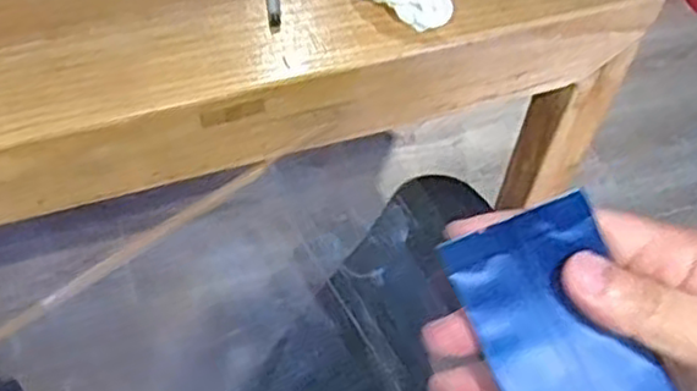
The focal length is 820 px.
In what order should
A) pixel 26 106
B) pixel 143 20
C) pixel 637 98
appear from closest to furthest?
pixel 26 106
pixel 143 20
pixel 637 98

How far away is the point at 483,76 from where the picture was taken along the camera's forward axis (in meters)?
0.672

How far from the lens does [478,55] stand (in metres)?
0.650

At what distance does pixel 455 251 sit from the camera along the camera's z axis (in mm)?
299

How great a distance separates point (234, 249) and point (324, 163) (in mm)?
223

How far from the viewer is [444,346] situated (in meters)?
0.310

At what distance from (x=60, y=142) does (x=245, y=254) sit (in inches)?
34.28

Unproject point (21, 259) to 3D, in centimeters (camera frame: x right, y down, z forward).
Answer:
(-52.4, 10.3, 127.5)

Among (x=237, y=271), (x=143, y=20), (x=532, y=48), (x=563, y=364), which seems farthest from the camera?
(x=237, y=271)

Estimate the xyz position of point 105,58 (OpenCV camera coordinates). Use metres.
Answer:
(-0.177, -0.100, 0.582)

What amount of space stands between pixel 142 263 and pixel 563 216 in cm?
107.3

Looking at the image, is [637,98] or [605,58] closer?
[605,58]

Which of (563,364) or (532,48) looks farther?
(532,48)

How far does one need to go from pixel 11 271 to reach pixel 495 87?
0.904 meters

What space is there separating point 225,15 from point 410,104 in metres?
0.163

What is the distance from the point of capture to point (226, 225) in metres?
1.402

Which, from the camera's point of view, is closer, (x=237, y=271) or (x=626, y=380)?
(x=626, y=380)

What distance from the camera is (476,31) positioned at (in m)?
0.633

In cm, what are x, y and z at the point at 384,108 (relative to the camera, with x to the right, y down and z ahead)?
(2.8, -7.0, 65.4)

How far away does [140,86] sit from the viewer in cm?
57.5

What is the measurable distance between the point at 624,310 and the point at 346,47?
0.376m

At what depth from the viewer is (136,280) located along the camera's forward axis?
126.6cm

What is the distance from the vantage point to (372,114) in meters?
0.653
